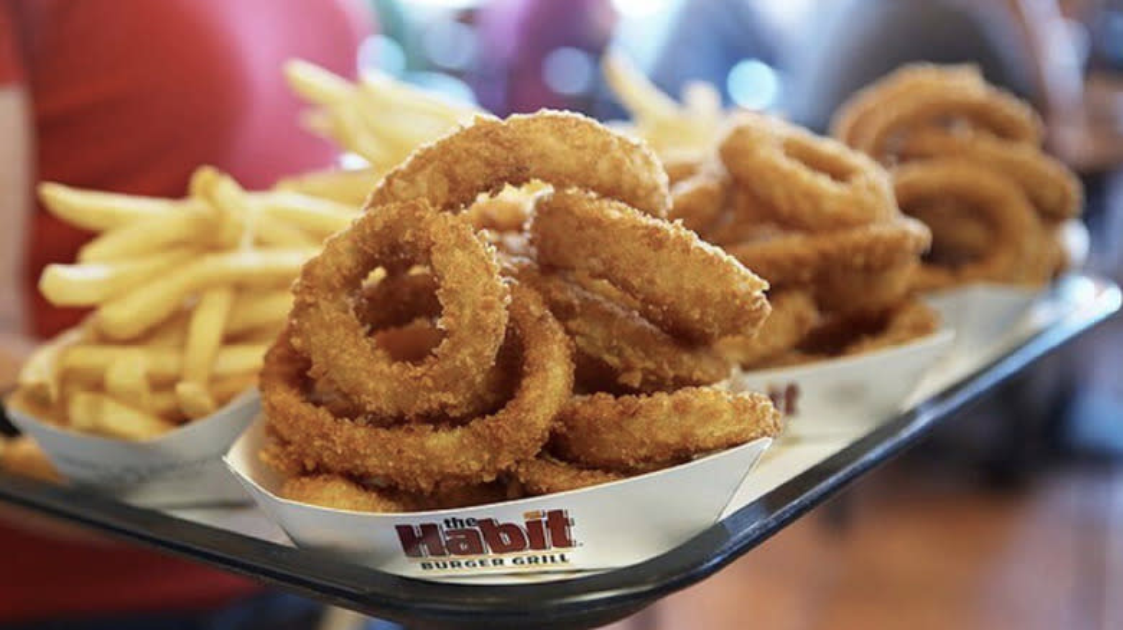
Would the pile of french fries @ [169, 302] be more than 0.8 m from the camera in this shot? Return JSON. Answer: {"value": false}
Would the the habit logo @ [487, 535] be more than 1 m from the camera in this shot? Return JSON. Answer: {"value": false}
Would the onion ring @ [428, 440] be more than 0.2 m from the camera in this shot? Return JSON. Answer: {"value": true}
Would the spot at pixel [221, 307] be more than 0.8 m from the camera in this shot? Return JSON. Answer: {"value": false}
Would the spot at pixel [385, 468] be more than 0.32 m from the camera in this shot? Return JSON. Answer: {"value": true}
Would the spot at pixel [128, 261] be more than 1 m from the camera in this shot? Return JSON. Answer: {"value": false}
